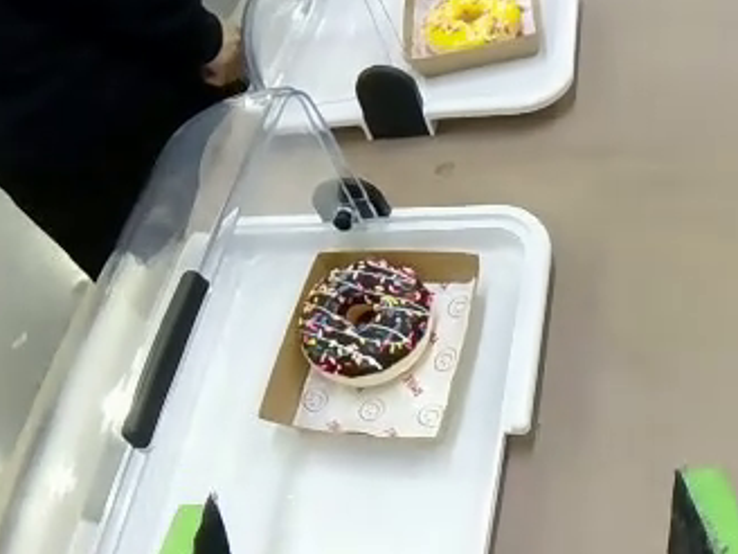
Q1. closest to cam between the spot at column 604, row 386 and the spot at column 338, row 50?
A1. the spot at column 604, row 386

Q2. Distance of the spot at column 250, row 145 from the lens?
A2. 47.2 centimeters

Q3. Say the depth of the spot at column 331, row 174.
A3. 58.2 centimeters

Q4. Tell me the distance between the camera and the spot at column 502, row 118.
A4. 68.6 centimeters

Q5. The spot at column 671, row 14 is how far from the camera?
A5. 69.7 centimeters

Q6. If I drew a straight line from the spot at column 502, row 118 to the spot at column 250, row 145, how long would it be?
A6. 28.9 centimeters

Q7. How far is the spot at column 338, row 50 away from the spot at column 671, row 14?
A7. 32.6 centimeters

